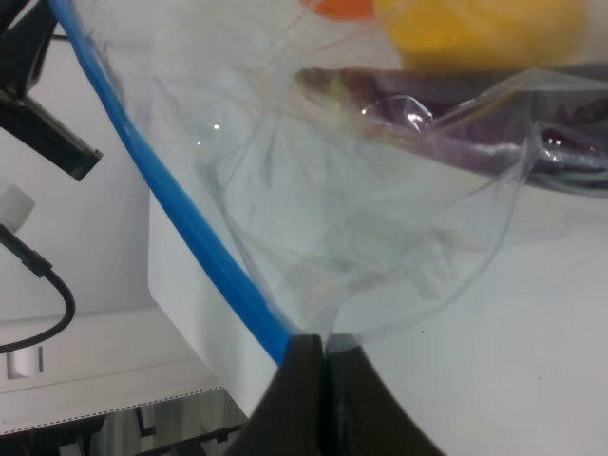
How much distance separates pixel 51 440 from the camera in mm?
2776

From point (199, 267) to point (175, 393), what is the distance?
3.857ft

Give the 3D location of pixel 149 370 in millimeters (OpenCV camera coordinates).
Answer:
(-412, 377, 1557)

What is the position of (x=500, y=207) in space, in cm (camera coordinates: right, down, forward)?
(9.4, -1.1, 27.2)

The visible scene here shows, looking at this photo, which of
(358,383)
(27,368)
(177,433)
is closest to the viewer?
(358,383)

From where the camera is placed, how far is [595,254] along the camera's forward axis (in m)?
0.233

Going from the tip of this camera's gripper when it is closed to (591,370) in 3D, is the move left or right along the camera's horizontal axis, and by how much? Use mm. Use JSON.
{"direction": "right", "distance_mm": 114}

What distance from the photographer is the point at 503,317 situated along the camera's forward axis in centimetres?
27.1

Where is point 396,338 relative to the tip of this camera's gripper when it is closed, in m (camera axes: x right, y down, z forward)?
(0.050, 0.032, 0.214)

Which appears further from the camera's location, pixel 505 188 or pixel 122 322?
pixel 122 322

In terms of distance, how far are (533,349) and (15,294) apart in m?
0.771

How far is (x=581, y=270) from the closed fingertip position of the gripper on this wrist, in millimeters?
163

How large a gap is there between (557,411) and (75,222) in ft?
2.355

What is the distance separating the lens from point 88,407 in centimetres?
151.6

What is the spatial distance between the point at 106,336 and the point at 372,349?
47.62 inches

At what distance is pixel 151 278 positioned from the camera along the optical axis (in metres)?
0.717

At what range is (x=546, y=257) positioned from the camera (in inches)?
9.90

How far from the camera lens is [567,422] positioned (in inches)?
9.71

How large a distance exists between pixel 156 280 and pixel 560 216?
544mm

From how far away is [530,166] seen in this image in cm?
25.5

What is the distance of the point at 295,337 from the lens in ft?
0.375

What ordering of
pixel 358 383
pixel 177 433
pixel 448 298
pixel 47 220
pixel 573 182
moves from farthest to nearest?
1. pixel 177 433
2. pixel 47 220
3. pixel 448 298
4. pixel 573 182
5. pixel 358 383

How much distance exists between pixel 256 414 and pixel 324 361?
2.0cm

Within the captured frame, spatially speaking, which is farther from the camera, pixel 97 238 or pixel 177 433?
pixel 177 433

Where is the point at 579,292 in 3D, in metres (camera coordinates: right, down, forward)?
(0.115, 0.025, 0.240)

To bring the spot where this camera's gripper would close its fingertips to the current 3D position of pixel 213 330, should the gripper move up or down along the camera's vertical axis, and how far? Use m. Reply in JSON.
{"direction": "down", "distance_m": 0.066}

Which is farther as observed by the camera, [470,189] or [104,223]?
[104,223]
